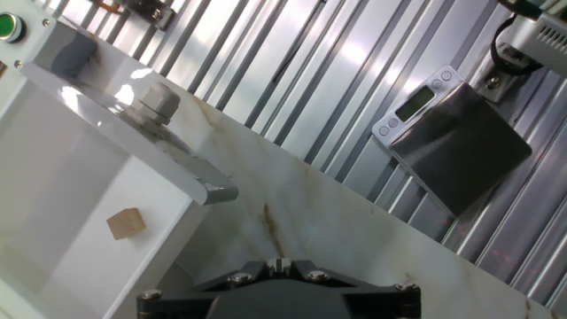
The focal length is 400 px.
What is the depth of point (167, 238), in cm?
27.0
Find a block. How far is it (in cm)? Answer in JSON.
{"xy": [125, 222], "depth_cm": 33.8}
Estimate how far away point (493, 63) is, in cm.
42.1
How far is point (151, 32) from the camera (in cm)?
48.0
